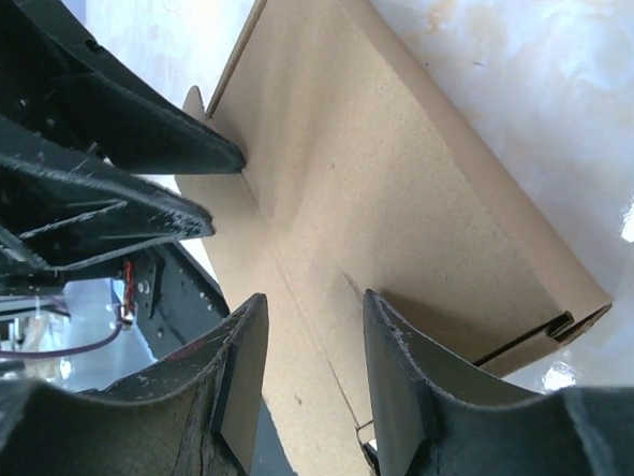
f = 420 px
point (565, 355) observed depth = 0.147 m
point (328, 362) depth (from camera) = 0.164 m
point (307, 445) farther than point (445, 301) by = 0.050 m
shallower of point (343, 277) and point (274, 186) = point (343, 277)
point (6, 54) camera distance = 0.174 m
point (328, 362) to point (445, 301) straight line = 0.060 m
